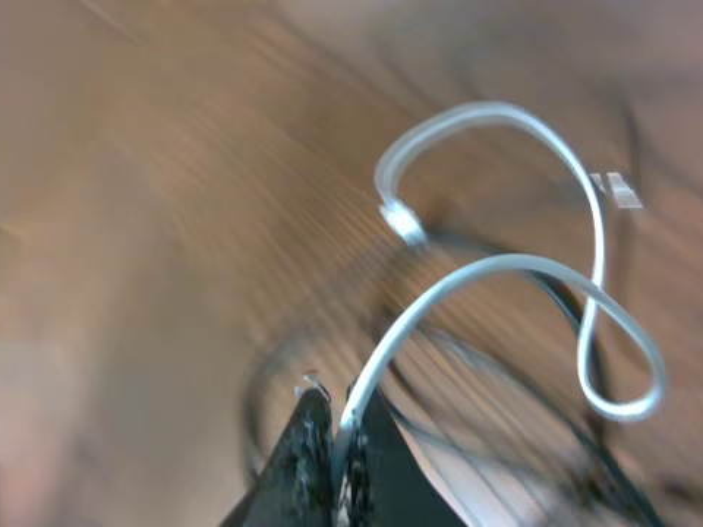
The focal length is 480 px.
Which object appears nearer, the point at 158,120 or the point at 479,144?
the point at 479,144

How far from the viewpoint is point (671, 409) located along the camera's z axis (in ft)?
0.617

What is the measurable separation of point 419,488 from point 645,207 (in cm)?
20.8

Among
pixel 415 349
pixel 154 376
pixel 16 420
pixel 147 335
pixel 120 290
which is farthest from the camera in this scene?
pixel 16 420

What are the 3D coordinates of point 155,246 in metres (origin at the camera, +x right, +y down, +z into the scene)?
(-0.199, -0.017, 0.476)

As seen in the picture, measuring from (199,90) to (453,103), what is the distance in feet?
1.158

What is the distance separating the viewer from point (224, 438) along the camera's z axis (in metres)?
0.325

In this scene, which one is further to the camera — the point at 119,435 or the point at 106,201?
the point at 106,201

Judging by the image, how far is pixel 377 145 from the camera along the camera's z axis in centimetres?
33.4

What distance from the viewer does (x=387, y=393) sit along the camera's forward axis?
0.263 m

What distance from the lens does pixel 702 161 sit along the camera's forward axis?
0.211m

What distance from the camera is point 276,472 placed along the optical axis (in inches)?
2.49

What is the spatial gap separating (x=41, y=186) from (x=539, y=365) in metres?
0.840

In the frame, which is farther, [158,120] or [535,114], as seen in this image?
[158,120]

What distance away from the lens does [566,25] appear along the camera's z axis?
27.6 centimetres

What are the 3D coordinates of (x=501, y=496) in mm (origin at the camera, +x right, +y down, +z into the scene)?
(66, 103, 212)

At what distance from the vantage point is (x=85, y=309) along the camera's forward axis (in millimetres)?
526

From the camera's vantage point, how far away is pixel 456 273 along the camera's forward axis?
0.857 feet

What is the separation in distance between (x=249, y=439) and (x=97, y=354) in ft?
0.830

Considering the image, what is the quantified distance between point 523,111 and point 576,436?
6.86 inches

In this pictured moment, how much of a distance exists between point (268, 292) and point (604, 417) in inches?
8.95

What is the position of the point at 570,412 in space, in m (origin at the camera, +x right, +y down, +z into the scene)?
(0.094, 0.064, 0.208)

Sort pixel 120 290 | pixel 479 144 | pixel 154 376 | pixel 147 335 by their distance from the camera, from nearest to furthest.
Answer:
pixel 479 144 < pixel 154 376 < pixel 147 335 < pixel 120 290
